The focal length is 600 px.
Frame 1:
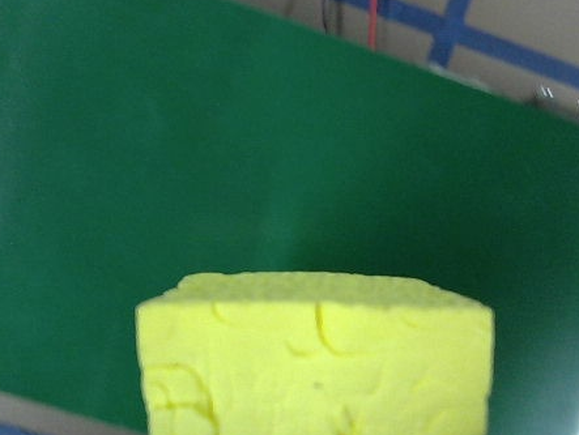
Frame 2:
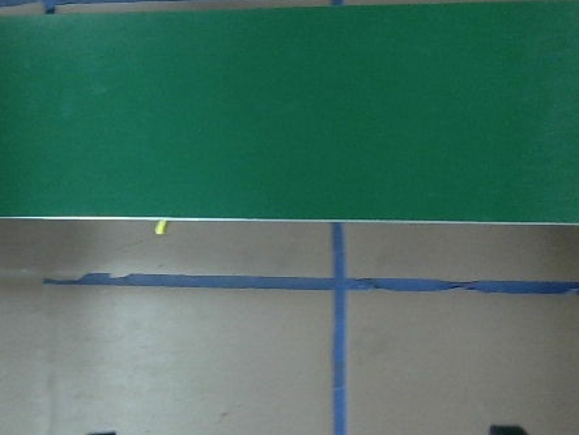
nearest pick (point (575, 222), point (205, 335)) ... Point (575, 222).
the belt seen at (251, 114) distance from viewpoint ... 0.42 metres.
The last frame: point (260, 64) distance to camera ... 0.42 metres.
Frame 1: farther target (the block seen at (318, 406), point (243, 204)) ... Point (243, 204).
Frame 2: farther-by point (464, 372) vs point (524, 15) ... 0.07 metres.
